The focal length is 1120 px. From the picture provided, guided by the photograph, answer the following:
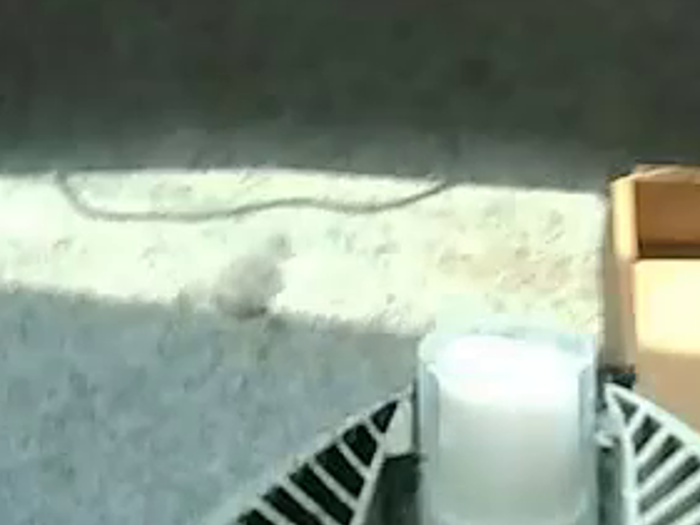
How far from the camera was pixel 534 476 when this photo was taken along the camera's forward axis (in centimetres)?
12.4

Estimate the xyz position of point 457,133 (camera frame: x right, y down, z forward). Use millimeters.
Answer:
(42, -52, 444)

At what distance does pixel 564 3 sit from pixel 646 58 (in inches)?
1.72

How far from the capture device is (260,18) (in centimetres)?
47.5

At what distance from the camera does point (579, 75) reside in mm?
455

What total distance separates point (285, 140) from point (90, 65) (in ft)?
0.285

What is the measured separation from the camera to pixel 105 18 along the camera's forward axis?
0.478 metres

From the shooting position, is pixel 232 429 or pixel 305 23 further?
pixel 305 23

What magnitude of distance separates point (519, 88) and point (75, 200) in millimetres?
178

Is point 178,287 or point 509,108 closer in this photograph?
point 178,287

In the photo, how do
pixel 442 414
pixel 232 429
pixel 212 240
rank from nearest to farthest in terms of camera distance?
pixel 442 414, pixel 232 429, pixel 212 240

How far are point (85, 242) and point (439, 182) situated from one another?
13.3cm

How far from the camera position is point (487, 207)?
0.427 metres

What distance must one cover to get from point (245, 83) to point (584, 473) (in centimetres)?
35.4

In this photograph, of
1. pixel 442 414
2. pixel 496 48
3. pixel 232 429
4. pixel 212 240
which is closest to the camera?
pixel 442 414

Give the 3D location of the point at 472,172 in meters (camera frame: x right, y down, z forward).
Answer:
(0.047, -0.035, 0.435)

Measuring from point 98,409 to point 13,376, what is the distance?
0.033m

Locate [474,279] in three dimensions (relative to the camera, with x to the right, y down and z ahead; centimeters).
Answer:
(4.6, 0.6, 41.3)

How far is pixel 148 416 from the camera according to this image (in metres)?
0.394

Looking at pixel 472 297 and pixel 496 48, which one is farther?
pixel 496 48

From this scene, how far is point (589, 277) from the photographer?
410 millimetres

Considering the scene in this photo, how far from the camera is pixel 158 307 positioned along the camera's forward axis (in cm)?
41.4

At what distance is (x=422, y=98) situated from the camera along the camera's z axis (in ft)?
1.485
